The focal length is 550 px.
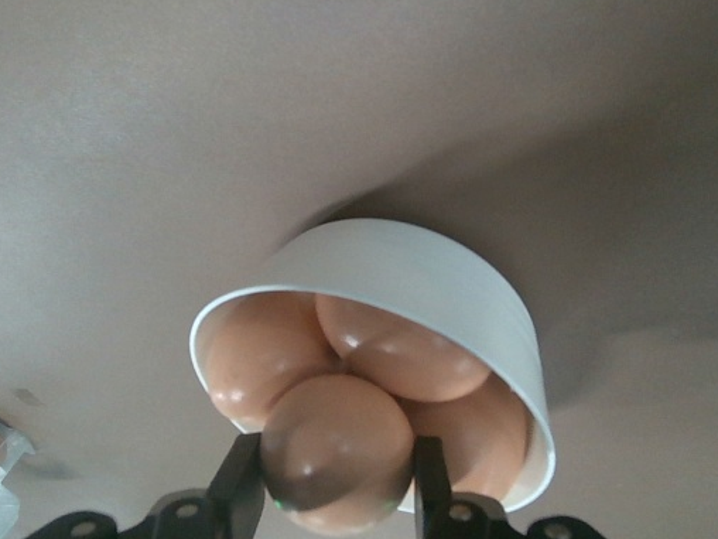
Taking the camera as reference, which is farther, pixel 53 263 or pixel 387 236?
pixel 53 263

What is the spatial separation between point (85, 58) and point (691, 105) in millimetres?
172

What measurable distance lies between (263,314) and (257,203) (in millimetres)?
42

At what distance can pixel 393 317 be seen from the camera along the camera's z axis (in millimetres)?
143

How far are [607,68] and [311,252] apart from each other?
0.087 metres

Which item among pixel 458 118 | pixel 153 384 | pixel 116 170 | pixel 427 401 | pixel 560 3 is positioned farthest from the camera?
pixel 153 384

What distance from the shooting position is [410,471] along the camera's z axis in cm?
14.7

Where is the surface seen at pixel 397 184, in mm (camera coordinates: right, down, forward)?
(12, -25, 163)

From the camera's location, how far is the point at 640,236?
147mm

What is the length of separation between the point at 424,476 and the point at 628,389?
9.7 centimetres

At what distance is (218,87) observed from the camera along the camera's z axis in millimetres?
163

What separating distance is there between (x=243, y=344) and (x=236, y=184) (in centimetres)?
5.6

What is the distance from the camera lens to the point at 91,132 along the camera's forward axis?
0.641 ft

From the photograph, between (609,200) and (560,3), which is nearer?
(560,3)

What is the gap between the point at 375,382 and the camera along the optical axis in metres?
0.159

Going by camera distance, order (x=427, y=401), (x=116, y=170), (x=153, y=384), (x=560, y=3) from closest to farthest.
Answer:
(x=560, y=3) → (x=427, y=401) → (x=116, y=170) → (x=153, y=384)

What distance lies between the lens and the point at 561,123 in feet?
0.437

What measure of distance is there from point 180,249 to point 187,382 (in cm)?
11.4

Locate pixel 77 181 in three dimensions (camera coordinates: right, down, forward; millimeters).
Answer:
(-111, -35, 218)

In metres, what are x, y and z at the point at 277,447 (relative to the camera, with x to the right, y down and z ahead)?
(-0.021, 0.046, 0.142)

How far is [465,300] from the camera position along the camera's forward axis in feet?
0.461

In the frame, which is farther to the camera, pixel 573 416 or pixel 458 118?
pixel 573 416

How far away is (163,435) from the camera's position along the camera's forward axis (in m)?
0.380
